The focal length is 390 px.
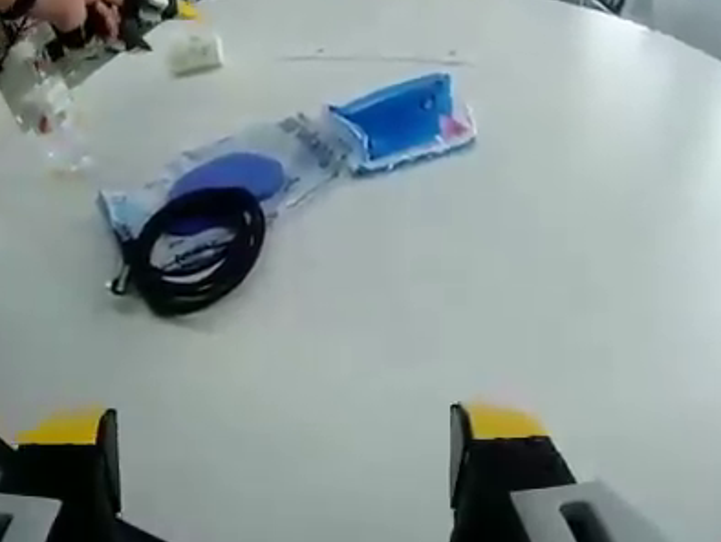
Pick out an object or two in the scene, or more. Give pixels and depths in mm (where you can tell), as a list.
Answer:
- clear bottle [41,90]
- black cable coil [198,246]
- blue pouch [399,121]: 344 mm
- clear bag [229,173]

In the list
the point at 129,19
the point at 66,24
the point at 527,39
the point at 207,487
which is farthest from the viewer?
the point at 527,39

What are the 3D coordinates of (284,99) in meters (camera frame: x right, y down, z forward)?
(-0.084, -0.202, 0.419)

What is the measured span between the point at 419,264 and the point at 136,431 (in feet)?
0.699

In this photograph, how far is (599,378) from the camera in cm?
20.6

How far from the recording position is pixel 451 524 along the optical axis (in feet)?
0.537

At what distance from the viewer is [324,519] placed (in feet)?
0.548

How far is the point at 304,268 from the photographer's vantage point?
266 mm

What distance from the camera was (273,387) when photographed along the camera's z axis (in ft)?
0.699

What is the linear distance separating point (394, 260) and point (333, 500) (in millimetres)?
159

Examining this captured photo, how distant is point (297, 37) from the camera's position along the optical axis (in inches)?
22.04

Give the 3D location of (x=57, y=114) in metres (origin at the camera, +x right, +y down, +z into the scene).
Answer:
(-0.320, -0.171, 0.298)

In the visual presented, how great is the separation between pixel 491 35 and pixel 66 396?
73.9 cm

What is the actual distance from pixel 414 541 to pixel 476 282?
164 millimetres

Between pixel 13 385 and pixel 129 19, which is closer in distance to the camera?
pixel 13 385

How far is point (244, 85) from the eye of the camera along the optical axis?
1.492ft

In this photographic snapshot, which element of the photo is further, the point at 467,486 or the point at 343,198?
the point at 343,198

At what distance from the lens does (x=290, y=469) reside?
18.3cm
